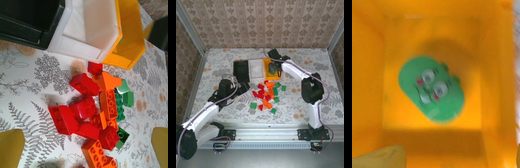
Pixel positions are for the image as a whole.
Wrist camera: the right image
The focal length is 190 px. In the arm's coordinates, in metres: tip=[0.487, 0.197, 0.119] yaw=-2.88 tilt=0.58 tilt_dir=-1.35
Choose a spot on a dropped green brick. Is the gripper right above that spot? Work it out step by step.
Dropped green brick: pixel (433, 90)
Going straight down, the gripper lands at: (458, 129)
Offset right in the picture: about -0.021 m
Offset up in the picture: about 0.036 m
Picture right, in the arm's axes = (cos(yaw), sin(yaw)) = (cos(-2.88), sin(-2.88)) = (-0.966, -0.259)
Picture up, in the arm's axes = (-sin(yaw), cos(yaw)) = (0.259, -0.966)
Move = offset right * picture right + offset up * picture up = -0.021 * (-0.966, -0.259) + 0.036 * (0.259, -0.966) = (0.030, -0.029) m
Goal = tip + move = (0.487, 0.197) + (0.030, -0.029) = (0.517, 0.168) m
Length of the move = sqrt(0.030^2 + (-0.029)^2) = 0.042 m
Lined up (within 0.02 m)? 0.042 >= 0.02, so no
